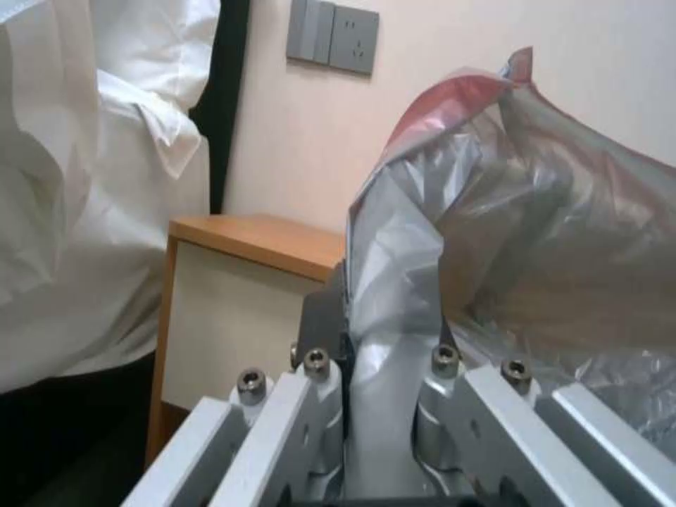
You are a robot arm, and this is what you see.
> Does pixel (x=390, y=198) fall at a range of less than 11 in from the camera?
Yes.
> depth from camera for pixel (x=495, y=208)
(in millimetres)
Around 130 mm.
